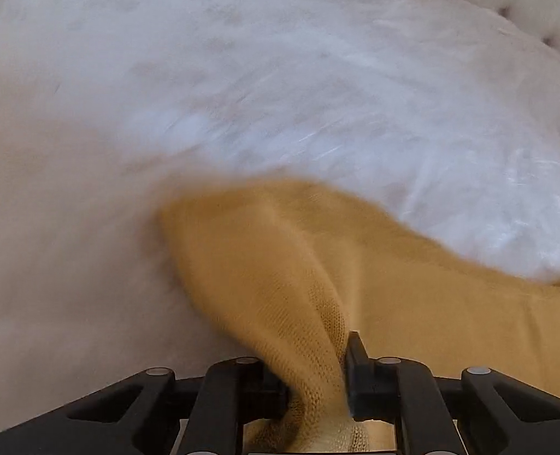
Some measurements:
How far back from the lens is the surface at (53, 50) in centimeters?
28.5

Between the surface at (352, 397) and the surface at (275, 42), what's closest to the camera?
surface at (352, 397)

What's the distance from my viewpoint to the surface at (554, 9) in centimeters?
87.3

Let me know the depth of the surface at (385, 59). Give it in centimeters.
52.7

Tell me how far into the scene the surface at (457, 13) sits, measured from the camera. Give it in centimeters.
84.2

how far the surface at (275, 42) from the surface at (457, 13)
Give it in centimeters.
68.4

what is distance of the surface at (283, 175) to the camera
Give it in centimeters.
26.8

How much distance lies between the surface at (283, 175) and the surface at (554, 9), point to point in centimeters?
116.9

